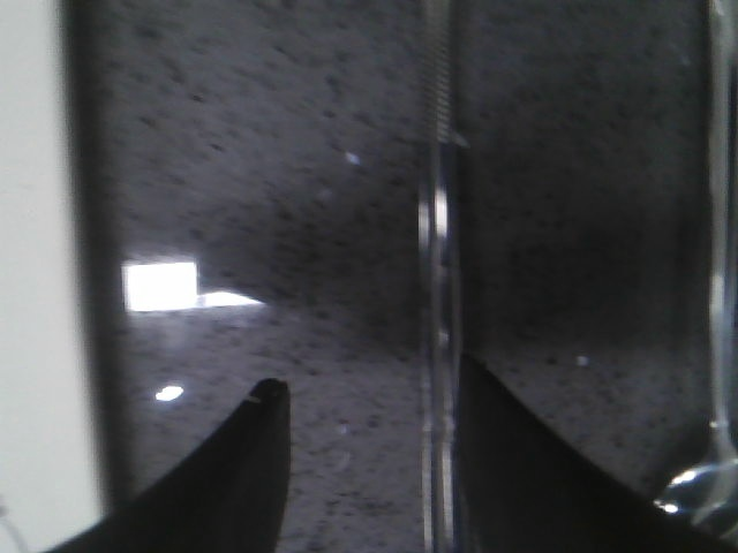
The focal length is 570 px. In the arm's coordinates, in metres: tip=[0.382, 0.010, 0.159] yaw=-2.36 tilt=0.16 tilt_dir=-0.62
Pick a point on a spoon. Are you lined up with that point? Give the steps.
Spoon: pixel (700, 494)
Going straight down, the gripper lands at: (382, 339)
Gap right in the picture: about 0.098 m
Gap up in the picture: about -0.055 m
Picture right, in the arm's axes = (cos(yaw), sin(yaw)) = (cos(-2.36), sin(-2.36)) = (-0.710, -0.704)
Picture up, in the arm's axes = (-sin(yaw), cos(yaw)) = (0.704, -0.710)
Move = gap right * picture right + gap up * picture up = 0.098 * (-0.710, -0.704) + (-0.055) * (0.704, -0.710) = (-0.108, -0.030) m
Target = tip + move = (0.382, 0.010) + (-0.108, -0.030) = (0.274, -0.020) m
Distance to move = sqrt((-0.108)^2 + (-0.030)^2) = 0.112 m
Lined up (within 0.02 m)? 0.112 >= 0.02, so no
